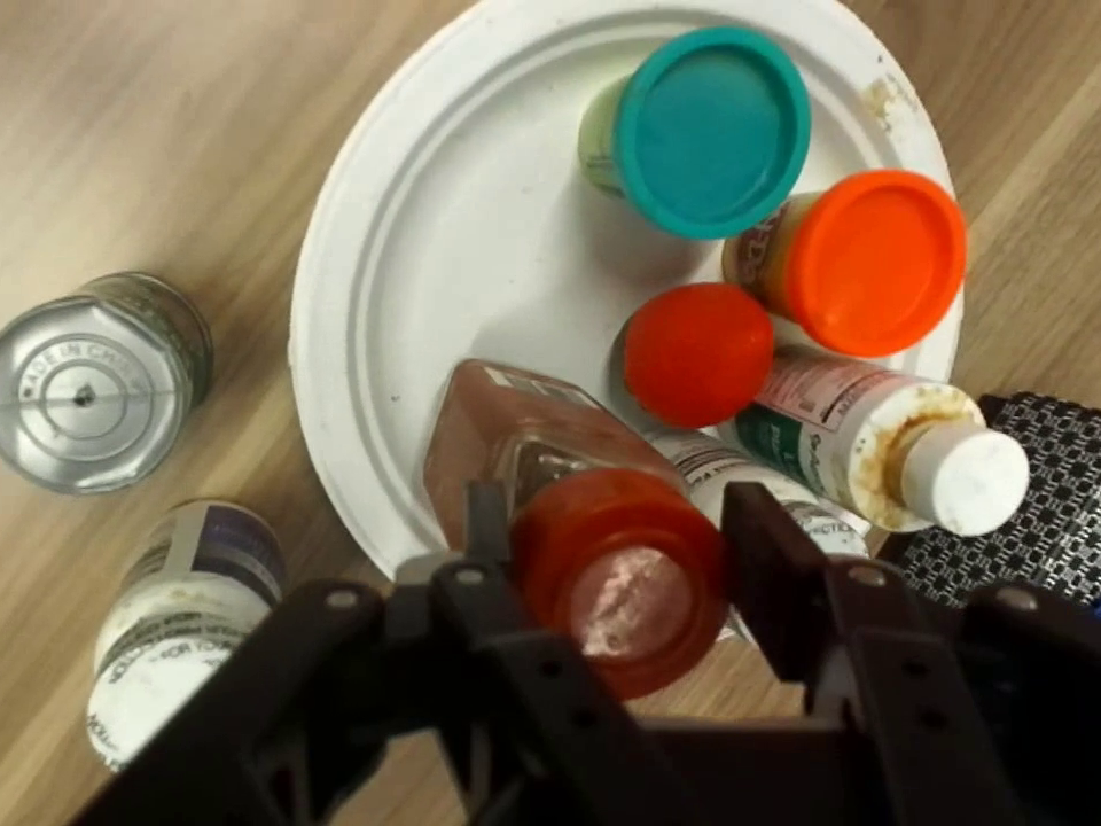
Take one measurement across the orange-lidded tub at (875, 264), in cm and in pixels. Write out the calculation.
Physical size: about 5.0 cm
Edges: (821, 192), (887, 355)
Apparent size = sqrt((887 - 821)^2 + (355 - 192)^2) = 176 px
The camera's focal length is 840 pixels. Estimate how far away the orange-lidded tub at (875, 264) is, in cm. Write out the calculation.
Distance from the camera = focal length * physical size / apparent size = 840 * 5.0 / 176 = 23.9 cm
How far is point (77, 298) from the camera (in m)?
0.19
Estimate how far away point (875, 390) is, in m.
0.22
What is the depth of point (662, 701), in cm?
31.8
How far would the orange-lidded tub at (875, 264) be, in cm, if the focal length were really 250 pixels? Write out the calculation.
Distance from the camera = focal length * physical size / apparent size = 250 * 5.0 / 176 = 7.1 cm
